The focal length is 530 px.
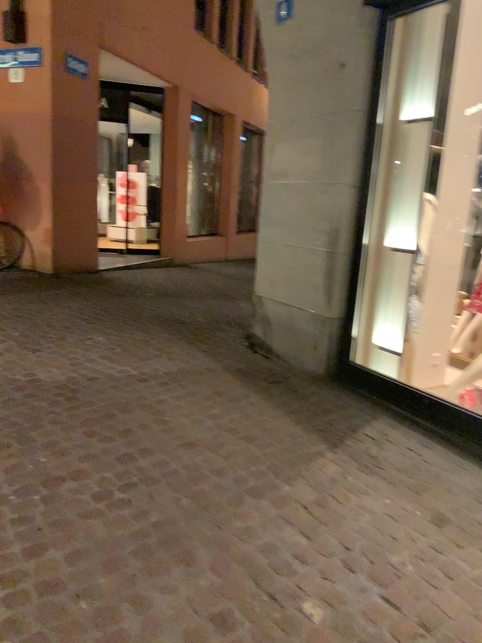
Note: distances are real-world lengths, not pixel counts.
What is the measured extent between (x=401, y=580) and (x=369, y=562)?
0.12 metres

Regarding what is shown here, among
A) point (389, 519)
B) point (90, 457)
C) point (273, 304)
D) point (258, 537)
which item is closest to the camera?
point (258, 537)

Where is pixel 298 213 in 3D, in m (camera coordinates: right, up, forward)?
(0.43, 0.74, 3.89)

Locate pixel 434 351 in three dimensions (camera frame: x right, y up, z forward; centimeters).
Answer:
(157, -30, 431)

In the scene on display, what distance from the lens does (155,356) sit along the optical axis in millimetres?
3898

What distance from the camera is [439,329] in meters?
4.24

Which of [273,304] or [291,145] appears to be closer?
[291,145]

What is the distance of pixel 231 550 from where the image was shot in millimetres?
1949

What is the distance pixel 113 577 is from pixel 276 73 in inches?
134

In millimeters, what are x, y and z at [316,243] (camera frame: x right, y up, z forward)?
(528, 490, 3695)

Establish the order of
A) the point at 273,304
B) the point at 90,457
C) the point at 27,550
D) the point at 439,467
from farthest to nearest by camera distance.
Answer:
the point at 273,304 > the point at 439,467 > the point at 90,457 > the point at 27,550

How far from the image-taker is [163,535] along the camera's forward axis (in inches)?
78.7

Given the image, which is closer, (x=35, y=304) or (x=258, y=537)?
(x=258, y=537)

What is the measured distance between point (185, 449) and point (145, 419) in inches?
15.4

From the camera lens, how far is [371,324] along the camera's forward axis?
3797mm

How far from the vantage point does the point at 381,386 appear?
11.1ft

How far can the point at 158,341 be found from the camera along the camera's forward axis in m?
4.20

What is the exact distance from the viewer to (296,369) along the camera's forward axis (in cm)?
390

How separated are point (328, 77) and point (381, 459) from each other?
2390 mm

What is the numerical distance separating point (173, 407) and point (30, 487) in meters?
1.05

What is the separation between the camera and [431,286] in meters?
4.18

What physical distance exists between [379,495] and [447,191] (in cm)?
252

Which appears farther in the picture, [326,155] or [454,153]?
[454,153]
